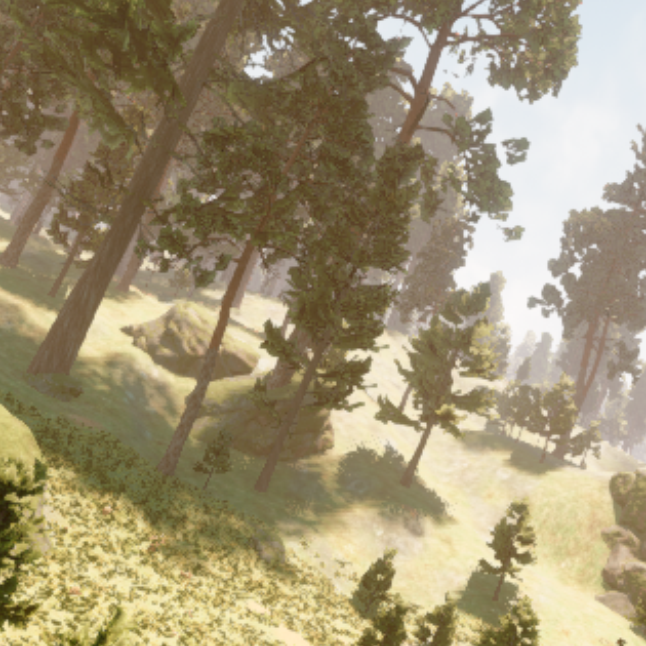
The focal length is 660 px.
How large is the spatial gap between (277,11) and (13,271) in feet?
93.3

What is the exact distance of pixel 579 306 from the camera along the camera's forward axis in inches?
2729

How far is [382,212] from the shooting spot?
1710 inches

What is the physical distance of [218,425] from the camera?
4664 cm

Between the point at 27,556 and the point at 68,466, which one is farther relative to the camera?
the point at 68,466

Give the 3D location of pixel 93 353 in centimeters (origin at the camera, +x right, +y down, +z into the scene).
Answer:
(-1551, 227, 4988)

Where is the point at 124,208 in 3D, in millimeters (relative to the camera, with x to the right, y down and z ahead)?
(-11391, -6805, 42366)

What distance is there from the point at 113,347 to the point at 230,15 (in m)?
24.7

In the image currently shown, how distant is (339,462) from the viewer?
1975 inches

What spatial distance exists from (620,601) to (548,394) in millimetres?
21263

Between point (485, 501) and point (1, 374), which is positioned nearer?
point (1, 374)

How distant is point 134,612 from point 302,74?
31.7 meters

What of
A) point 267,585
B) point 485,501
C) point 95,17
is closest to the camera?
point 267,585

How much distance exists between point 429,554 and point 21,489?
29.0 meters

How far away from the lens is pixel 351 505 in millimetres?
44156

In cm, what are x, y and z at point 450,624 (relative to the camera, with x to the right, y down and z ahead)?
(624, 1454, 3065)

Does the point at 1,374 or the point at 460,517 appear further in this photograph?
the point at 460,517

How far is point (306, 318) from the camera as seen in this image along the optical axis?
138 ft

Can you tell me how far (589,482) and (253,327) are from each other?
40.7m

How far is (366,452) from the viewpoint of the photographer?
174 feet

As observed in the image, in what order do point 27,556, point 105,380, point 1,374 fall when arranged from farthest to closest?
point 105,380, point 1,374, point 27,556

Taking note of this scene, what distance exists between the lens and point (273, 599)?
30215 millimetres

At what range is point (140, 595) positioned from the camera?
25.9 meters
